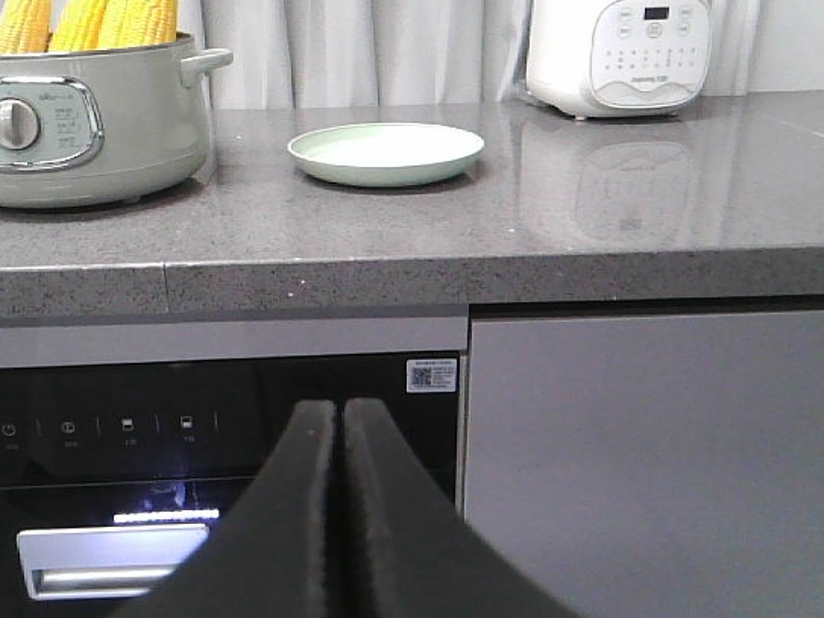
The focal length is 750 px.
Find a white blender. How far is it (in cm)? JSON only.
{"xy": [619, 18], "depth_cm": 90.5}
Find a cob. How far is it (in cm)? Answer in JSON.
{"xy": [26, 14], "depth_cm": 74.1}
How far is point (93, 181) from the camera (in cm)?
63.8
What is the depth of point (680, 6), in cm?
90.4
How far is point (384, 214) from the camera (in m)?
0.649
